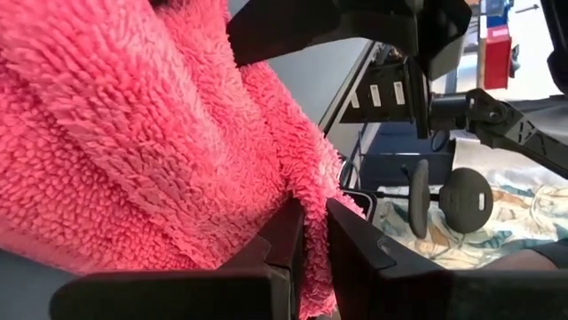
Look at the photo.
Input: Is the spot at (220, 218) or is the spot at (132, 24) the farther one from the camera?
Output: the spot at (220, 218)
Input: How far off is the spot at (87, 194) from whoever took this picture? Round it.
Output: approximately 0.08 meters
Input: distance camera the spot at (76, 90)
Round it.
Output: approximately 0.07 meters
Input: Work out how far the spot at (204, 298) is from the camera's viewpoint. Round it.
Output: approximately 0.04 meters
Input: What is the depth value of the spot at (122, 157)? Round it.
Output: approximately 0.08 meters
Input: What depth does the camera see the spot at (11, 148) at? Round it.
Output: approximately 0.07 meters
